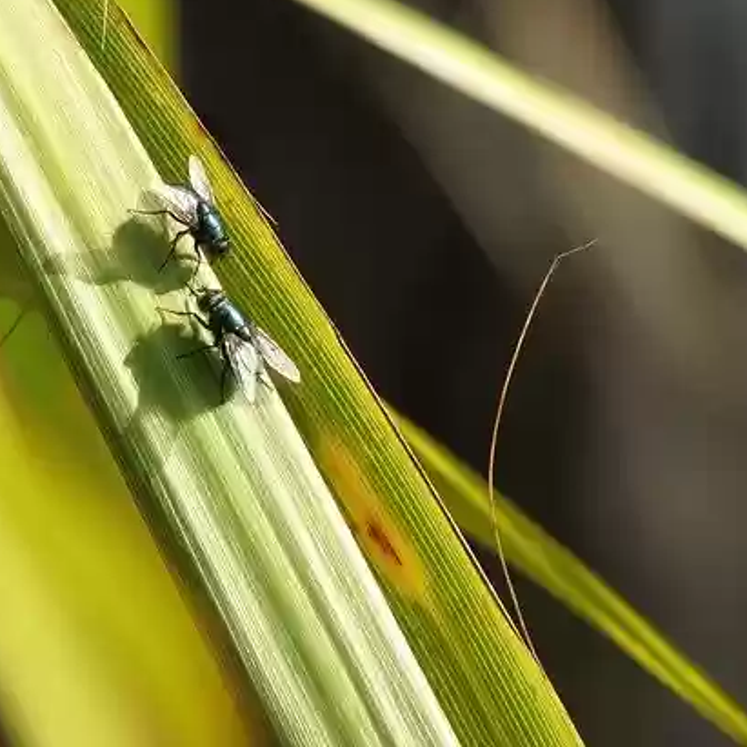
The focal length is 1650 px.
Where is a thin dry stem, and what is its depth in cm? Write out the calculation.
Location: (495, 442)
Edges: (535, 660), (560, 253)
Span in the image = √((560 − 535)² + (660 − 253)²) = 408 px
Real span ≈ 2.0 cm
Depth = focal length × real span / span in the image = 1650 × 2.0 / 408 = 8.1 cm
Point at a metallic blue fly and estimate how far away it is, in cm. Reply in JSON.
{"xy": [239, 344], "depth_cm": 6.4}
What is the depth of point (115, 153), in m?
0.065
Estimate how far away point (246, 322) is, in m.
0.066
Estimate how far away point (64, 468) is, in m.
0.085
